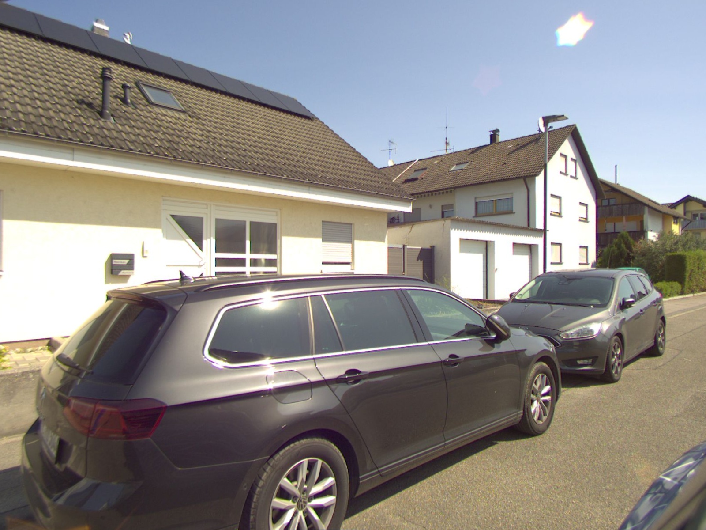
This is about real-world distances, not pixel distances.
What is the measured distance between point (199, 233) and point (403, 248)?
6747 mm

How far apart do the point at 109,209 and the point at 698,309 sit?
18774 millimetres

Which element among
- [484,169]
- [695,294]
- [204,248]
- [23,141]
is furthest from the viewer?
[484,169]

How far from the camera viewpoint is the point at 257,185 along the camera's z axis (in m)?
8.97

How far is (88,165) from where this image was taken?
6.69 m

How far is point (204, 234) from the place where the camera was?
8.83 metres

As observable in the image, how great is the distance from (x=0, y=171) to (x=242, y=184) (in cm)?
395

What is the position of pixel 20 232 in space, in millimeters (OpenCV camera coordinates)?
(-5189, -496, 6489)

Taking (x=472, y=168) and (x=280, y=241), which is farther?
(x=472, y=168)

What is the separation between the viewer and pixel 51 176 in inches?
268

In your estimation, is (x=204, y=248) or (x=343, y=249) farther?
(x=343, y=249)

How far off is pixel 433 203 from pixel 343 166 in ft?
68.6

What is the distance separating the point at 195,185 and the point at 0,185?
3.13 meters

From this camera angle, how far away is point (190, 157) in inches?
309

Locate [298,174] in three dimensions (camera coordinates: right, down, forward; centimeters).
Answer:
(-123, -195, 975)

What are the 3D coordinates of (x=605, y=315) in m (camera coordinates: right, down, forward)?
(3.27, 0.63, 5.97)

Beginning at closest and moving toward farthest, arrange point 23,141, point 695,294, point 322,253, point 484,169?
point 23,141 → point 322,253 → point 695,294 → point 484,169

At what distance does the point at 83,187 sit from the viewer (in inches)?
281

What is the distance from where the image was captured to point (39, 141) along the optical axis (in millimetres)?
6122

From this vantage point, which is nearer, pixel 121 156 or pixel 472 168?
pixel 121 156

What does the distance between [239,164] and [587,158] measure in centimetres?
2905

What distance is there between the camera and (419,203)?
32.7 meters

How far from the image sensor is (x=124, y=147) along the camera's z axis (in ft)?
23.0
